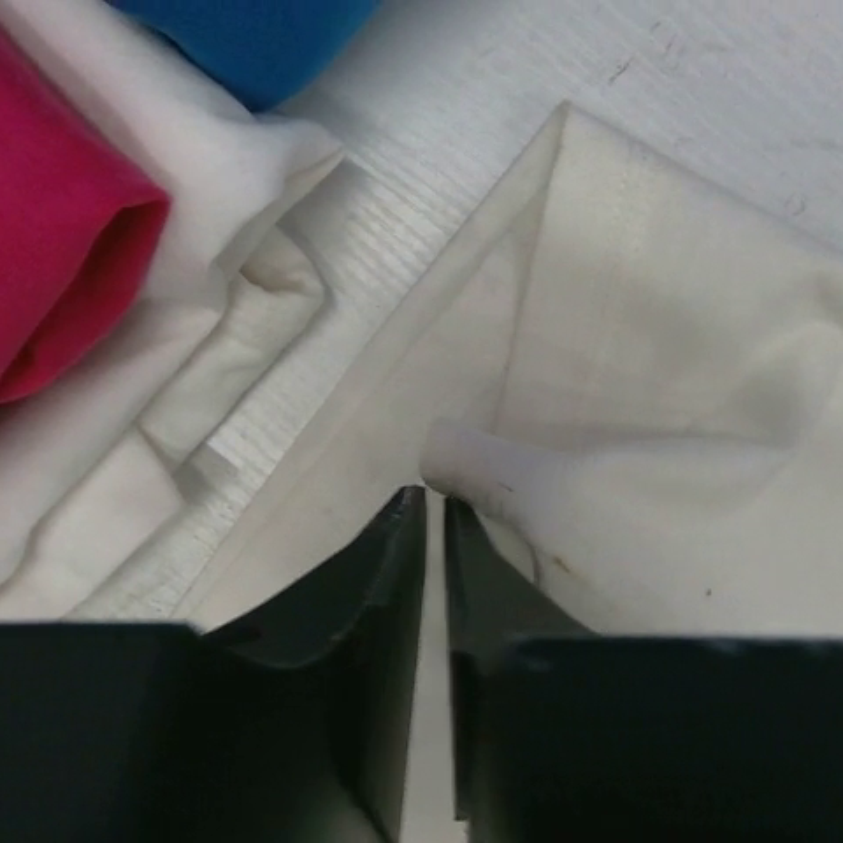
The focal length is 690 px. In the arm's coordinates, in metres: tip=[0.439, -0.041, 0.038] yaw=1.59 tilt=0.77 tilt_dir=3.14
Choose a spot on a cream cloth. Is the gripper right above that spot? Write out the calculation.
Cream cloth: at (747, 443)
Spot straight below the gripper: (435, 490)
Gap right in the image ≈ 0.073 m
Gap up in the image ≈ 0.013 m
Image right, in the arm's axes = (cos(yaw), sin(yaw)) = (cos(1.59), sin(1.59)) = (-0.019, 1.000)
Image up, in the arm's axes = (-sin(yaw), cos(yaw)) = (-1.000, -0.019)
Move = gap right · image right + gap up · image up = 0.073 · (-0.019, 1.000) + 0.013 · (-1.000, -0.019) = (-0.014, 0.073) m
Goal = tip + move = (0.439, -0.041) + (-0.014, 0.073) = (0.425, 0.032) m
Distance to move = √((-0.014)² + 0.073²) = 0.074 m
Lined up (within 0.02 m)? 0.074 ≥ 0.02, so no
